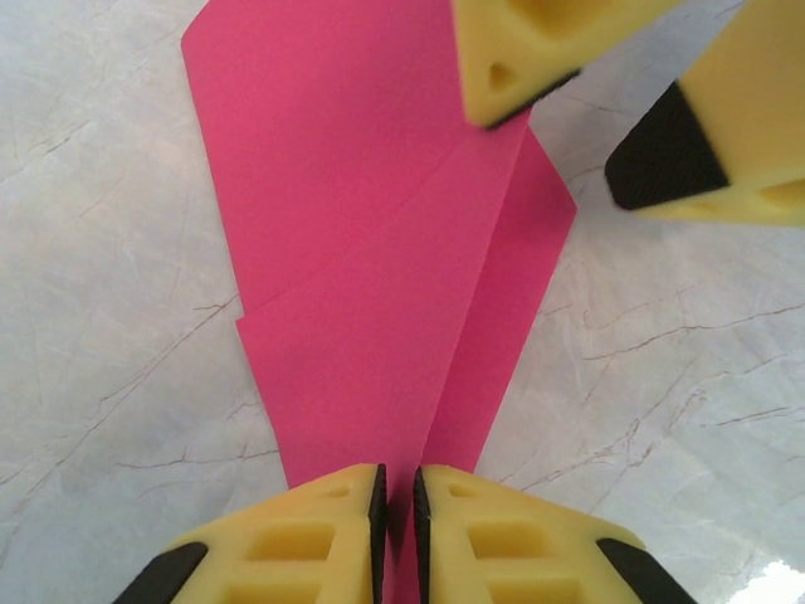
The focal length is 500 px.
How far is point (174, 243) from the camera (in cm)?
13.9
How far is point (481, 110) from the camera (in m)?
0.078
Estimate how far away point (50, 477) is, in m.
0.119
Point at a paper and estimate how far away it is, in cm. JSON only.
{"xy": [398, 232], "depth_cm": 12.6}
